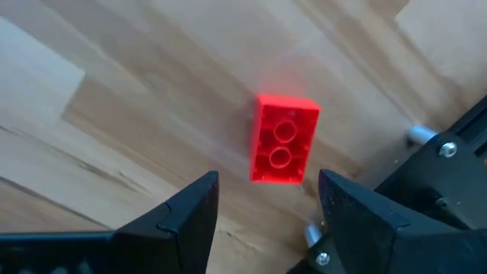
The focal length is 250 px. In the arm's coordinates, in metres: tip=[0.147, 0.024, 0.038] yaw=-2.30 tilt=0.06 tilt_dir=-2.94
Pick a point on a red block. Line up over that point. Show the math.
Red block: at (283, 140)
Going straight down, the gripper lands at: (264, 147)
Offset right in the picture ≈ 0.010 m
Offset up in the picture ≈ 0.005 m
Picture right, in the arm's axes = (cos(yaw), sin(yaw)) = (cos(-2.30), sin(-2.30)) = (-0.666, -0.746)
Picture up, in the arm's axes = (-sin(yaw), cos(yaw)) = (0.746, -0.666)
Move = offset right × picture right + offset up × picture up = 0.010 × (-0.666, -0.746) + 0.005 × (0.746, -0.666) = (-0.003, -0.011) m
New position = tip + move = (0.147, 0.024) + (-0.003, -0.011) = (0.144, 0.013) m
Distance to move = √((-0.003)² + (-0.011)²) = 0.011 m
Lined up to begin with (within 0.02 m)? 0.011 < 0.02, so yes
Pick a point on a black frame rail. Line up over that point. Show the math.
Black frame rail: at (440, 175)
Going straight down, the gripper lands at: (264, 147)
Offset right in the picture ≈ 0.113 m
Offset up in the picture ≈ -0.023 m
Picture right, in the arm's axes = (cos(yaw), sin(yaw)) = (cos(-2.30), sin(-2.30)) = (-0.666, -0.746)
Picture up, in the arm's axes = (-sin(yaw), cos(yaw)) = (0.746, -0.666)
Move = offset right × picture right + offset up × picture up = 0.113 × (-0.666, -0.746) + (-0.023) × (0.746, -0.666) = (-0.092, -0.069) m
New position = tip + move = (0.147, 0.024) + (-0.092, -0.069) = (0.055, -0.045) m
Distance to move = √((-0.092)² + (-0.069)²) = 0.115 m
Lined up to begin with (within 0.02 m)? 0.115 ≥ 0.02, so no
